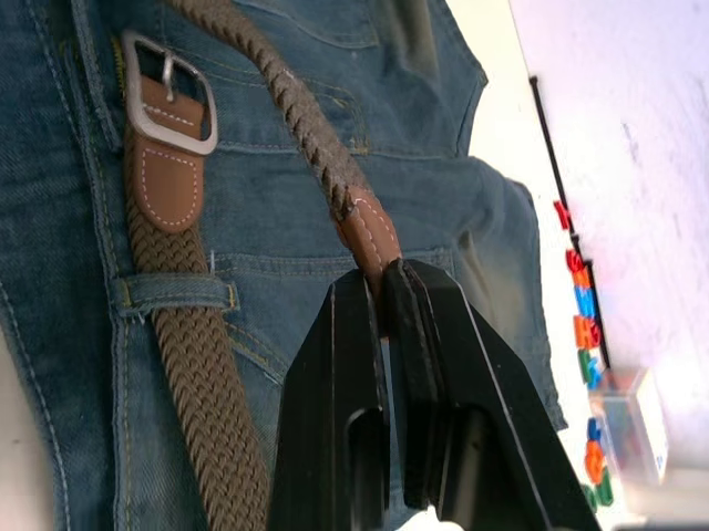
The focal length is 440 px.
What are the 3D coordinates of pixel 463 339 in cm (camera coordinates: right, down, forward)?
(1.7, 1.2, 6.8)

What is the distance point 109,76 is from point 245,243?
0.086 metres

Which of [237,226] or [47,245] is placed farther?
[237,226]

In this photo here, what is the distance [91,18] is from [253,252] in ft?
0.359

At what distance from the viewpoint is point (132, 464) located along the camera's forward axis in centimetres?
13.5

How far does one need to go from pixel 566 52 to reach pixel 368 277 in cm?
64.6

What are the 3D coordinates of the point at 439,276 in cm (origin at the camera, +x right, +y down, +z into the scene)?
(1.6, 0.3, 8.3)

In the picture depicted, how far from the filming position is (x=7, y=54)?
140 mm

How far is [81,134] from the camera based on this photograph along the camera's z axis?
14.9cm

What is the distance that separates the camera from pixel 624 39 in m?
0.545

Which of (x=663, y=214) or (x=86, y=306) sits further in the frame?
(x=663, y=214)

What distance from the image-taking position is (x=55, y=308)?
0.136 metres

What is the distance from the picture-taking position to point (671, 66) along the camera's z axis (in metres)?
0.520

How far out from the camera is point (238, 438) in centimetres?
14.9

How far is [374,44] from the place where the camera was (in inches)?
13.08

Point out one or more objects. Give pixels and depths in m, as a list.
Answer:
- buckle (170, 91): 0.160 m

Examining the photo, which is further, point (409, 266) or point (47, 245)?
point (47, 245)

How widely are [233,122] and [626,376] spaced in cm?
59.0
